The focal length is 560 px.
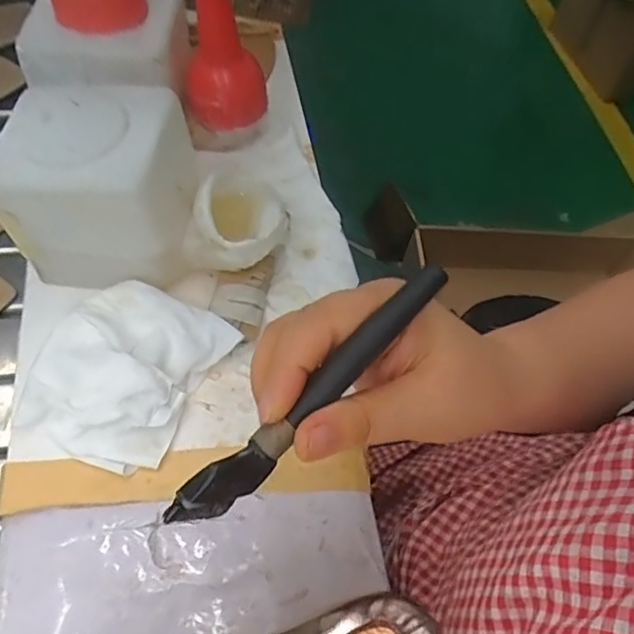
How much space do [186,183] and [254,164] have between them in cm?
11.8

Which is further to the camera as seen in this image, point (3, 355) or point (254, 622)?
point (3, 355)

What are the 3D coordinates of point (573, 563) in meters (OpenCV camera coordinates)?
(0.106, 0.102, 0.232)

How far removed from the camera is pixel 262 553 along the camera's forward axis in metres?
0.358

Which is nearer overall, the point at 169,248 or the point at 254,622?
the point at 254,622

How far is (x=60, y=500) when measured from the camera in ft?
1.181

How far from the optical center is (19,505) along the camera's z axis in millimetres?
358

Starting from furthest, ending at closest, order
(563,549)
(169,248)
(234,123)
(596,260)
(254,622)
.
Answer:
(596,260) → (234,123) → (169,248) → (254,622) → (563,549)

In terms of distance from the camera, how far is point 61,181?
35.2cm

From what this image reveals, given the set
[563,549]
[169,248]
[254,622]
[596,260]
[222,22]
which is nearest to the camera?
[563,549]

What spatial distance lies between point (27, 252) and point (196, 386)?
160 mm

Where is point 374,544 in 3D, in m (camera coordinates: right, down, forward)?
(0.039, 0.155, 0.380)

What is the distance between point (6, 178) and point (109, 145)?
0.069 meters

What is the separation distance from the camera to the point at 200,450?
384mm

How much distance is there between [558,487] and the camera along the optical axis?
27.1 centimetres

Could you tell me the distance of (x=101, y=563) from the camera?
1.136 feet

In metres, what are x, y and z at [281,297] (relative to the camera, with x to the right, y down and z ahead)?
(-0.029, -0.016, 0.453)

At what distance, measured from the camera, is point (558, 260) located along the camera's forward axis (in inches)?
32.29

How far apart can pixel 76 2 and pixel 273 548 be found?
1.381 ft

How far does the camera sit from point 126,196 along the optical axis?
0.356 meters

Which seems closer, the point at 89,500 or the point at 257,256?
the point at 89,500

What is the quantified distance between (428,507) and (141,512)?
0.206m

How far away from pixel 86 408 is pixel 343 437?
22.9 cm
